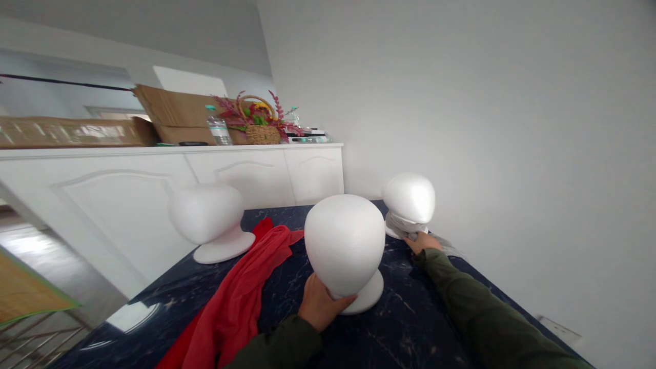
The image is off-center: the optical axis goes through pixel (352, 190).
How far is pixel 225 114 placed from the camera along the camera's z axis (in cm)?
74.7

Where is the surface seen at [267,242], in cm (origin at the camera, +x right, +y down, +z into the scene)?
(-26.4, 21.7, 50.2)

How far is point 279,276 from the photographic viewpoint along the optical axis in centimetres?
41.3

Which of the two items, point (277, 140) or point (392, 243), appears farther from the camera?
point (277, 140)

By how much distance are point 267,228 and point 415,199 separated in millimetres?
562

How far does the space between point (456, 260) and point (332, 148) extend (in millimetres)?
976

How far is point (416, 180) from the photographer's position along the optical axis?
1.592 feet

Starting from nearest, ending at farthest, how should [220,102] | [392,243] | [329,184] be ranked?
[392,243] < [220,102] < [329,184]

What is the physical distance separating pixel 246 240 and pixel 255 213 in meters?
0.314

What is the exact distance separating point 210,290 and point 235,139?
2.831 feet

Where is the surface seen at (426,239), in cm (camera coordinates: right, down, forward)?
(21.5, 19.2, 46.8)

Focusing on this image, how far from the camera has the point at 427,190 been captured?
1.613ft

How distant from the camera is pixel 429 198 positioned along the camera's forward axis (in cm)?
49.4

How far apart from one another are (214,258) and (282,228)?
201 mm

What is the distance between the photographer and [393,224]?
0.561 m

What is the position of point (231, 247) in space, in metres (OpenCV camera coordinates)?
(-0.360, 0.228, 0.480)

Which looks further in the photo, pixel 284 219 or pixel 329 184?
pixel 329 184

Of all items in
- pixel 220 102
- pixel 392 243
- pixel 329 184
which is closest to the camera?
pixel 392 243

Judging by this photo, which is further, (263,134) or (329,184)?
(329,184)

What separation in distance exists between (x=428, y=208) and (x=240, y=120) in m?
0.980

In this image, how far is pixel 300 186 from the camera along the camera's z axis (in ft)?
3.414

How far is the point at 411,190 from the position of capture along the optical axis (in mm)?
484

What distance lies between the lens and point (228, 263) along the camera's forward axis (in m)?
0.472
